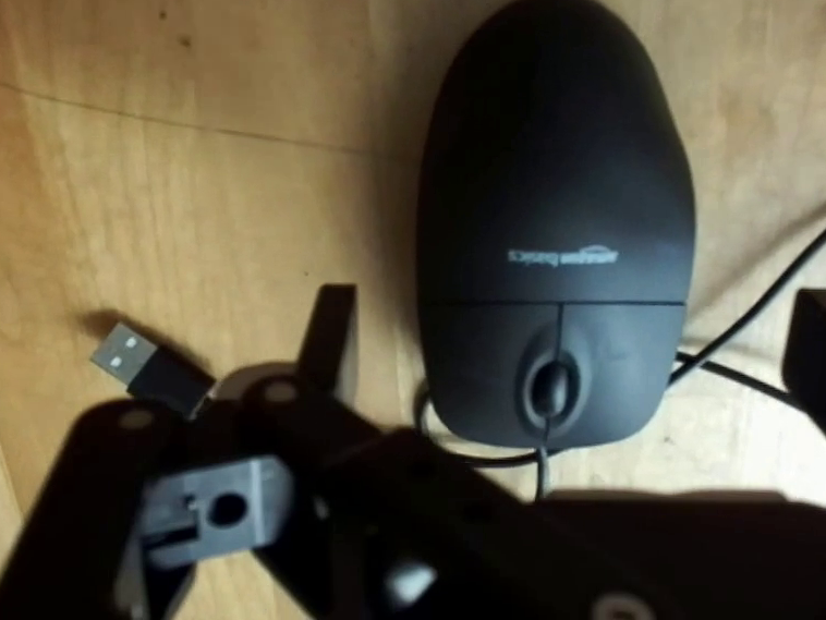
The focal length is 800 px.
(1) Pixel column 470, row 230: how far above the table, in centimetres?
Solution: It's 3.0 centimeters up.
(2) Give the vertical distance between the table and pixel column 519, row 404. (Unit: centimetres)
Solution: It's 2.9 centimeters up.
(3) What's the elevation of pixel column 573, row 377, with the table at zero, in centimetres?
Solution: It's 3.1 centimeters up.
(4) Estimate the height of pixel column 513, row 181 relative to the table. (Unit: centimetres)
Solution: It's 3.0 centimeters up.
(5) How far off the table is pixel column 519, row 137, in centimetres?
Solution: Its height is 2.7 centimeters.
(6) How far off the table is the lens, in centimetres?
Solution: The camera is at 18.6 centimeters.
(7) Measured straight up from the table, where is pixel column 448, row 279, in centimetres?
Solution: Its height is 2.8 centimeters.
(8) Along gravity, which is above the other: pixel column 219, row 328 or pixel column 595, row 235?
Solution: It's pixel column 595, row 235.
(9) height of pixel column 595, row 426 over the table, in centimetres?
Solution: Its height is 2.6 centimeters.
